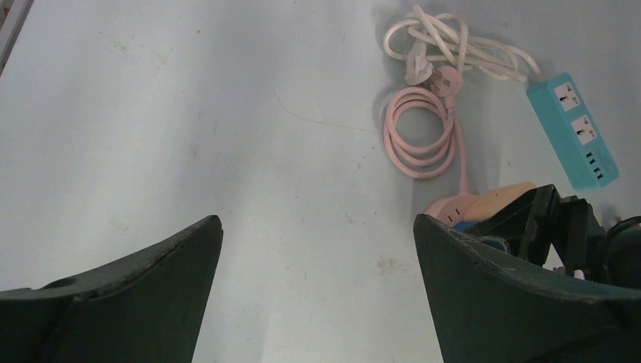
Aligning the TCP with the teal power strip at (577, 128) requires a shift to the right.
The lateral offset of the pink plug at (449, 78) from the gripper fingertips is 15 centimetres right.
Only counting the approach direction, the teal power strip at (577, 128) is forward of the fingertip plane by 24 centimetres.
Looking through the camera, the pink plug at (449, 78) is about 38 centimetres away.
